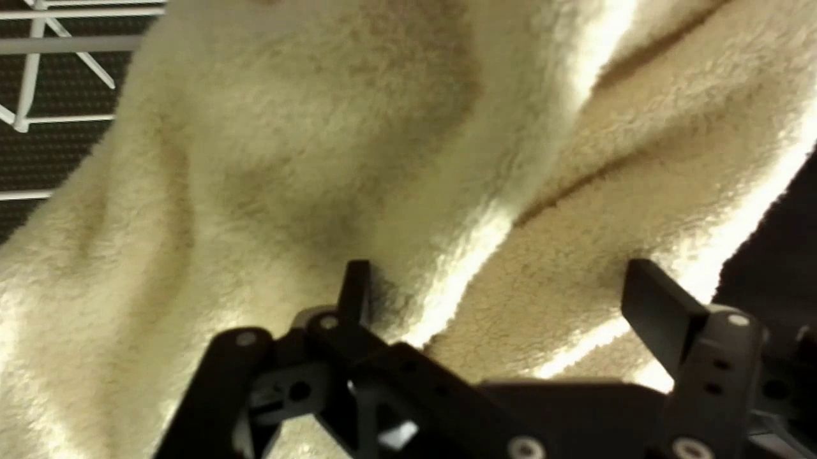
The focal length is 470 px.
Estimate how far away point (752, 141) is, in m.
0.137
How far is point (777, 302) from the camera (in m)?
0.803
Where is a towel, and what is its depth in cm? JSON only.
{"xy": [269, 160], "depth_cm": 14.0}
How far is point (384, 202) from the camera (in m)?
0.147
